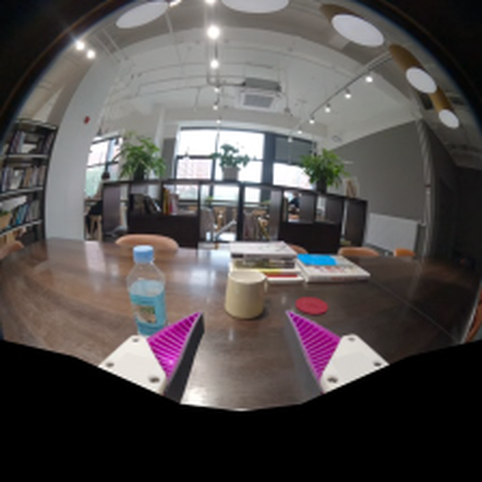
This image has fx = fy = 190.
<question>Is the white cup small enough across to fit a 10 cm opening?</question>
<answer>Yes</answer>
